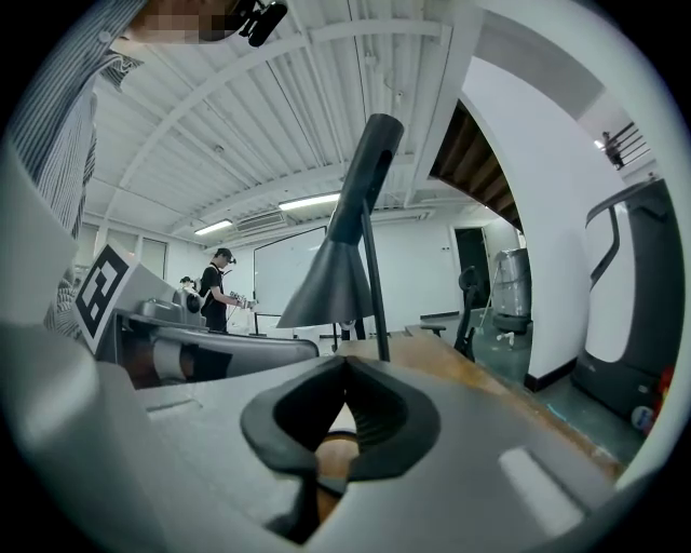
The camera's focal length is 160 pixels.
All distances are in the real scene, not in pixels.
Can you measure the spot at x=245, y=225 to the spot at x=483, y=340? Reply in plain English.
Just about 15.1 feet.
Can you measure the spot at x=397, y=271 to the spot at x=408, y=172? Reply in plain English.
Just about 6.4 feet.
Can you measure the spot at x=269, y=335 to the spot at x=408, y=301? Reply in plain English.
Just about 9.7 feet.
